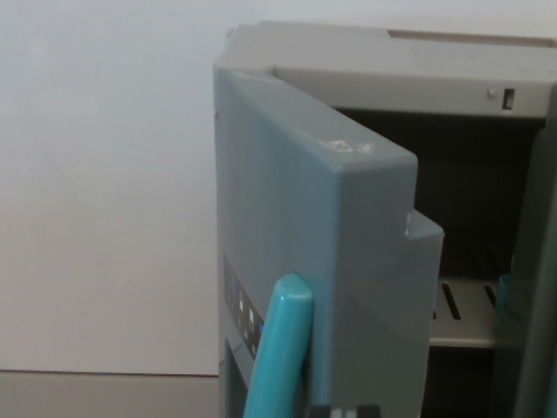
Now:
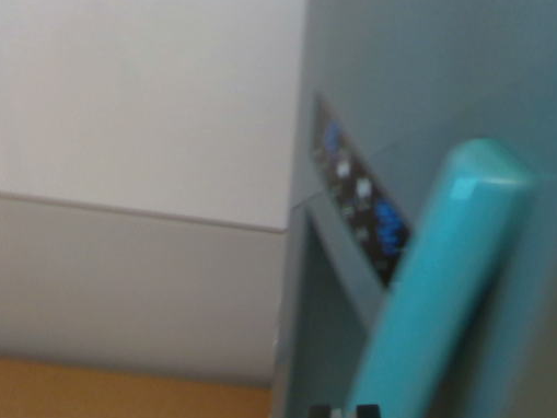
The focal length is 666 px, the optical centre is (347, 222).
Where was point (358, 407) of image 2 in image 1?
on the gripper
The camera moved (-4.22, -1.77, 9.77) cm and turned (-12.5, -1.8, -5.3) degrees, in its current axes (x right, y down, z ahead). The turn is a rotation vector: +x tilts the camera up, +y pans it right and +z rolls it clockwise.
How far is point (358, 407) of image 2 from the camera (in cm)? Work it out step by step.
Match in image 1: it moves with the camera, so can't triangulate
Estimated depth ≈ 14.8 cm
